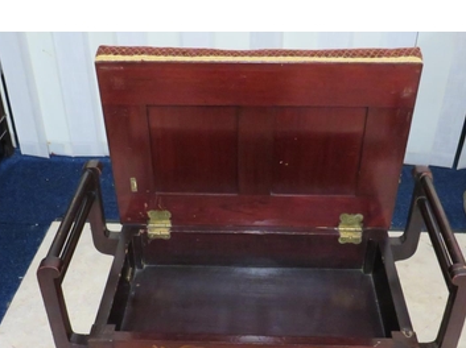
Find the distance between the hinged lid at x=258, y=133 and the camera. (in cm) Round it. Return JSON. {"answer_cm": 166}
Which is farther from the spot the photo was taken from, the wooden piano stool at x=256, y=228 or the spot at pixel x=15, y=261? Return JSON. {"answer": "spot at pixel x=15, y=261"}
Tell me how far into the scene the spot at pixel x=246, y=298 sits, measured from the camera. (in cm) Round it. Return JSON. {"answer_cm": 174}
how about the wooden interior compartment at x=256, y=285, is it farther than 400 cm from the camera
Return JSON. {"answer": false}
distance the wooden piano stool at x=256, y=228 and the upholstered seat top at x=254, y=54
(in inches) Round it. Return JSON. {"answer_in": 13}
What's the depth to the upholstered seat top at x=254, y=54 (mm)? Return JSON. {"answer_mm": 1581}
